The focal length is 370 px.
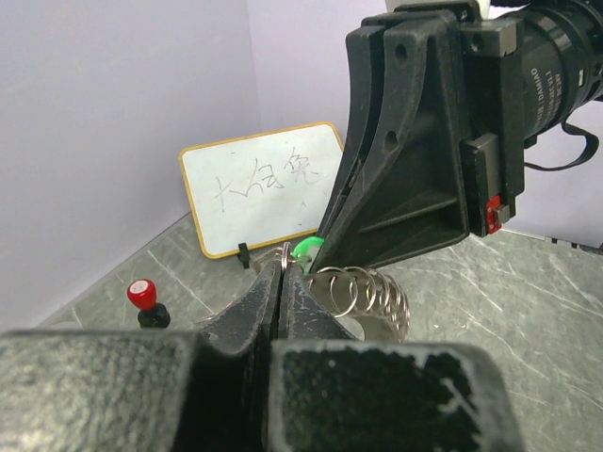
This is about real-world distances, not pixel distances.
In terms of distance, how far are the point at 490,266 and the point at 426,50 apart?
0.528 meters

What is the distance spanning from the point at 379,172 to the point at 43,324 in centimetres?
60.0

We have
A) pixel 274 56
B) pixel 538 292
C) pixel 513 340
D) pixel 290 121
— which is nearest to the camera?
pixel 513 340

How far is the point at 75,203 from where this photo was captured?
1.825 feet

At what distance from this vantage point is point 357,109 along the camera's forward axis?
0.173m

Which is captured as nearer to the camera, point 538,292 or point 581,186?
point 538,292

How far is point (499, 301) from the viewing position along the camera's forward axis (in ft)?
1.707

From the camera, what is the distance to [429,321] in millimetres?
501

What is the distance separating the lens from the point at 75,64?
49.8 cm

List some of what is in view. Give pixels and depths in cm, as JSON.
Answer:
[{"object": "green key", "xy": [306, 250], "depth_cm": 18.0}]

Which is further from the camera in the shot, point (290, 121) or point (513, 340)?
point (290, 121)

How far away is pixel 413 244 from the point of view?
7.28 inches

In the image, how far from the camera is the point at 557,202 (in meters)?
0.633

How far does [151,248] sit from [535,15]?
0.640m

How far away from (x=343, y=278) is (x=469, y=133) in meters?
0.085

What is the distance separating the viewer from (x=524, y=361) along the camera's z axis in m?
0.445

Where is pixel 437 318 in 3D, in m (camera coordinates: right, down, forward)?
(0.188, 0.124, 0.504)

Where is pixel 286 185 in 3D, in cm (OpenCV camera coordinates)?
(-2.4, -7.7, 65.9)
